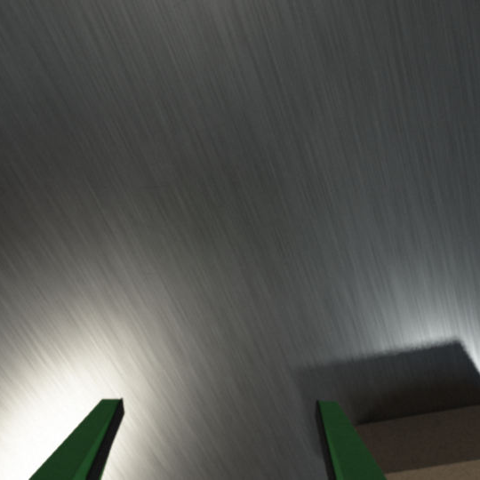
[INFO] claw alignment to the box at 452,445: Right: 12 cm; down: 7 cm
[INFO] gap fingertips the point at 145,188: 10 cm
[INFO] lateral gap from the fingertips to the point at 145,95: Left: 3 cm
